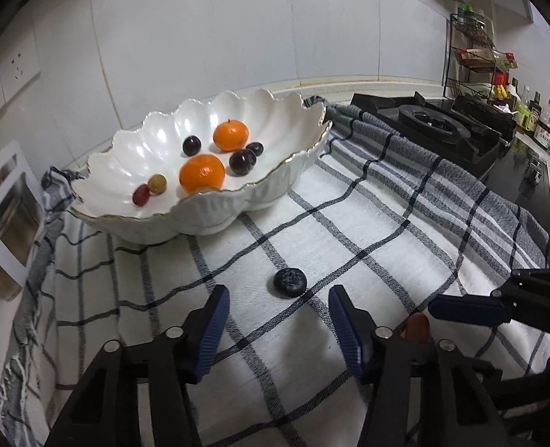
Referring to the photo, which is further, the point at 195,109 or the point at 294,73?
the point at 294,73

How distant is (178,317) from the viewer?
0.139 metres

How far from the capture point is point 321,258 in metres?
0.166

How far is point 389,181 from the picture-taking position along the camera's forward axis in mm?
204

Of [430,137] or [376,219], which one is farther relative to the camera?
[430,137]

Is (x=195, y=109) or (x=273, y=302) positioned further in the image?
(x=195, y=109)

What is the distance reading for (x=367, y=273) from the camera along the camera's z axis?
0.499 ft

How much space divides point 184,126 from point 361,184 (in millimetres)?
267

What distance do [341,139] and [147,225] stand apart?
25.9 cm

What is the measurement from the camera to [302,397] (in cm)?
9.7

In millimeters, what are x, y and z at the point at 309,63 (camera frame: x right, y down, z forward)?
(67, -324, 370)

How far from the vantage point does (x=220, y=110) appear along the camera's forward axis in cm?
31.4

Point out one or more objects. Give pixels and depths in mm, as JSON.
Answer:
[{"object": "scalloped white bowl", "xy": [163, 136], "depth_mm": 289}, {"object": "checked cloth", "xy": [355, 217], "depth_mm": 192}]

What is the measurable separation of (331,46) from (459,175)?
38.2 centimetres

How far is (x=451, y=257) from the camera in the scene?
0.146 meters

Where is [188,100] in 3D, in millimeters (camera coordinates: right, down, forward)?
(-139, -196, 305)

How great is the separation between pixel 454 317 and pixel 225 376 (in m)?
0.145

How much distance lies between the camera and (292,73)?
1.225ft
